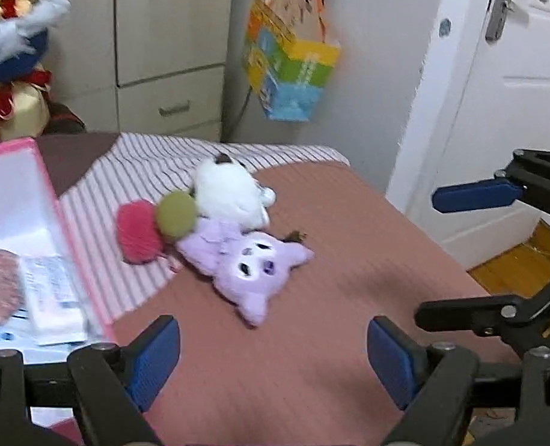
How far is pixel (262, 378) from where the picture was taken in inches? 13.5 in.
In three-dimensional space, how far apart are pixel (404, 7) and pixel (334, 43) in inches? 7.1 in.
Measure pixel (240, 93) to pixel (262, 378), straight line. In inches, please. 43.5 in.
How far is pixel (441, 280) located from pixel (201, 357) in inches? 10.8 in.
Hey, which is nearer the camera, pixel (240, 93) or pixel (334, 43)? Pixel (334, 43).
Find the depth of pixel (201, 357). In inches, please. 13.8 in.
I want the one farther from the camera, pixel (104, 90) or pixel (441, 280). Pixel (104, 90).
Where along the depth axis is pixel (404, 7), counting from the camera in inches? 28.9 in.
